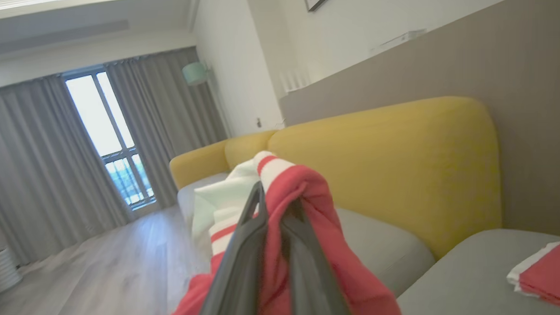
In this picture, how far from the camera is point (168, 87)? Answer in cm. Approximately 326.0 cm
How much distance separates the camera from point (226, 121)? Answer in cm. Approximately 337.8 cm
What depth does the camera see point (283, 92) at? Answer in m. Approximately 1.853 m
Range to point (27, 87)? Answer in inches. Approximately 101.2 in
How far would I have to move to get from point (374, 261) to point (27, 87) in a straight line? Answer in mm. Approximately 3971 mm
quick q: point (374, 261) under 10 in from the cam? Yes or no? No
